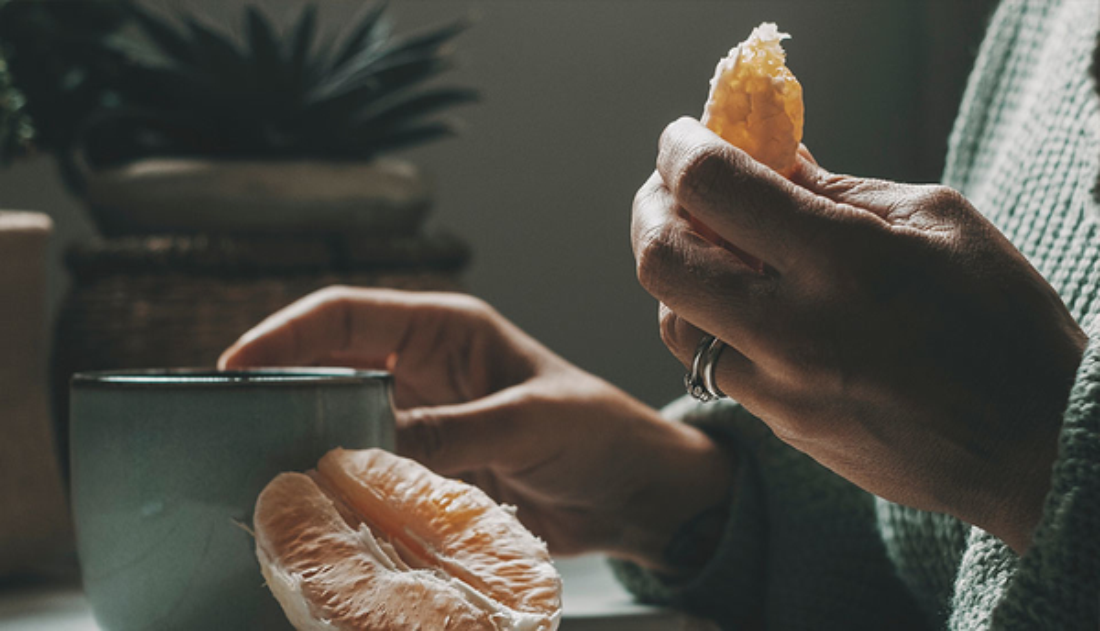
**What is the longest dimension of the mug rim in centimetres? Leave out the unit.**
8.7

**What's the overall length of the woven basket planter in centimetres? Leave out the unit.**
18.1

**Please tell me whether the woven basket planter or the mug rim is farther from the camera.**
woven basket planter

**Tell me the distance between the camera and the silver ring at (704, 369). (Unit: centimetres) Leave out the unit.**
41.5

